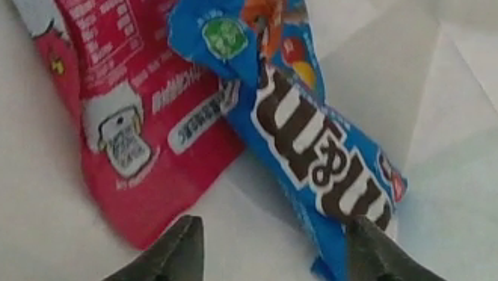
gripper pushed 70 mm where it points... still short of the pink-red packet?
Answer:
no
Please say whether the pink-red packet lies to the right of the robot's hand.
Answer:
no
